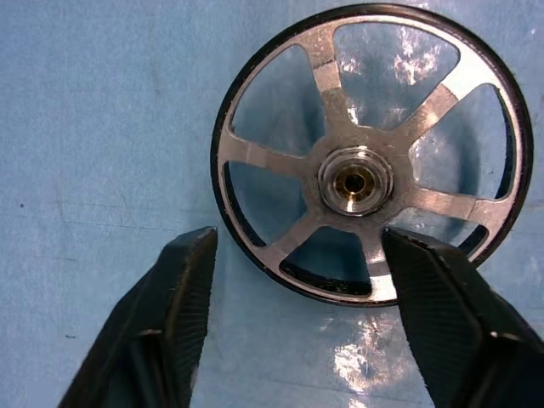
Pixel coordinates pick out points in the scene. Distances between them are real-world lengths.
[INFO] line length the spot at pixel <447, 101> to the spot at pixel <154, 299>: 0.086 meters
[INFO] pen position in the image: not in view
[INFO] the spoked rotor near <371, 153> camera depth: 0.094 meters
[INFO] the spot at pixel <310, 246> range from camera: 0.124 meters
